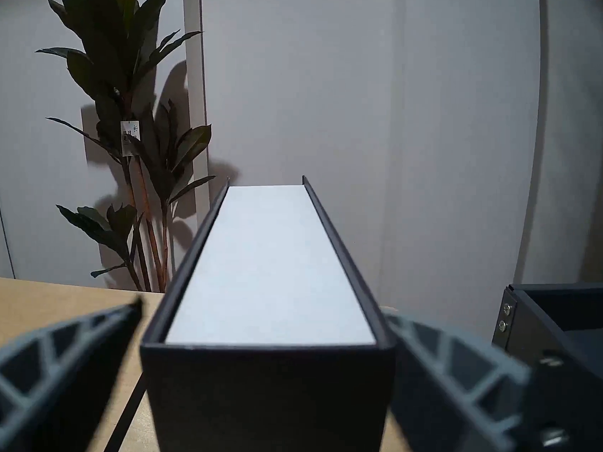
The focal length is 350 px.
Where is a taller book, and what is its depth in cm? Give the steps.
Position in the image: (286, 422)
Endpoints: (147, 392), (393, 363)
Span in pixels = √((393 - 147)² + (392 - 363)²) = 248 px
Real span ≈ 4.5 cm
Depth = focal length · real span / span in pixels = 350 · 4.5 / 248 = 6.4 cm
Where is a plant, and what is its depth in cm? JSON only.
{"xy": [111, 26], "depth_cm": 103.0}
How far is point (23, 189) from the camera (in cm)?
181.1
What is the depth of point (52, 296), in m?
0.577
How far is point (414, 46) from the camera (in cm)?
113.5
